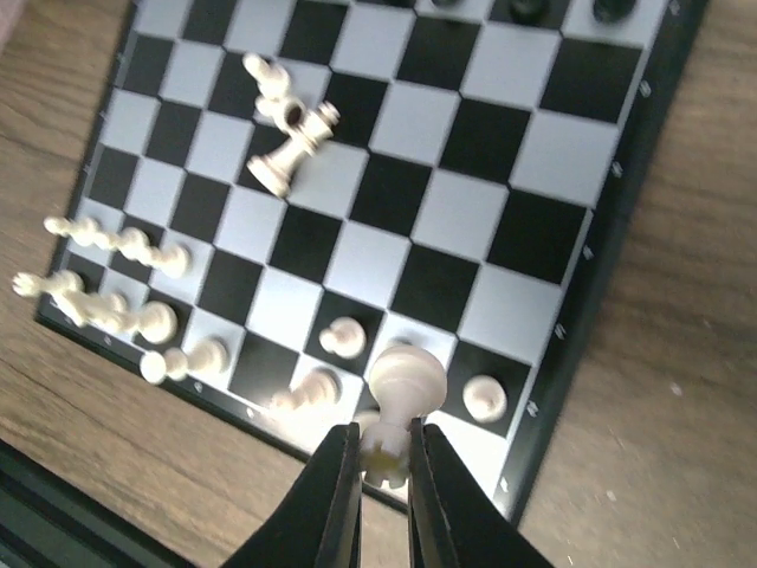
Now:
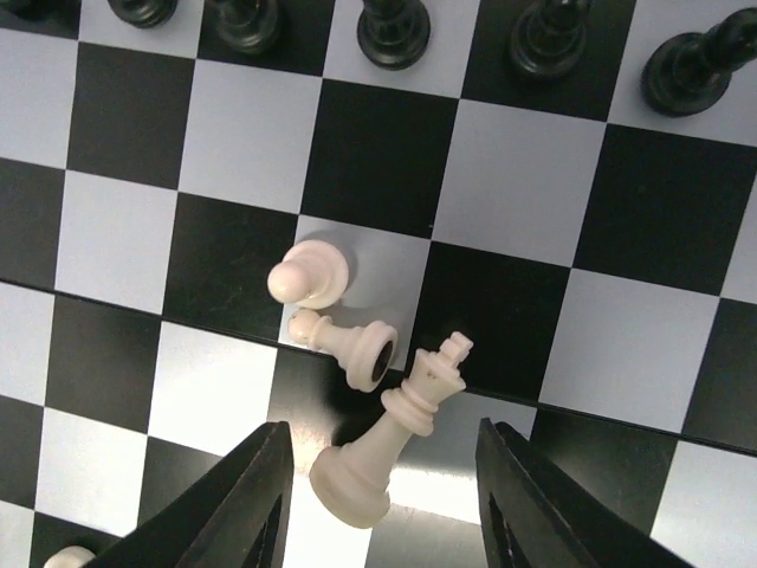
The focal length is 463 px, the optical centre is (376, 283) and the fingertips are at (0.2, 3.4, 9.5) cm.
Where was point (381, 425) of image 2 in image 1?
[288, 147]
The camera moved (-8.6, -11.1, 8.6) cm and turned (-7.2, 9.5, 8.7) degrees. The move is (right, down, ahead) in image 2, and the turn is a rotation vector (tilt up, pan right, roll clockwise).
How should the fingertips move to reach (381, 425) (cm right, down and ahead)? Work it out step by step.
Match in image 1: (288, 147)
Lens distortion: small
With the camera's turn undone = (288, 147) rotated by (7.2, -9.5, -8.7) degrees = (172, 95)
Parallax in y = 95 − 425 = -330 px
Pixels from centre = 95 − 283 = -188 px
Depth = (focal length × move down − pixels from centre × move ahead) / parallax = (463 × (-11.1) − (-188) × 8.6) / (-330) = (-5139.3 − (-1616.8)) / (-330) = -3522.5 / (-330) = 10.7 cm
Right of the camera = (x − centre x) × depth / focal length = (381 − 376) × 10.7 / 463 = 0.1 cm
Down from the camera = (y − centre y) × depth / focal length = (425 − 283) × 10.7 / 463 = 3.3 cm
Offset = (right, down, depth) − fingertips = (0.1, 3.3, 10.7) − (0.2, 3.4, 9.5) = (-0.1, -0.1, 1.2) cm
Would closing now pinch that exact spot? maybe
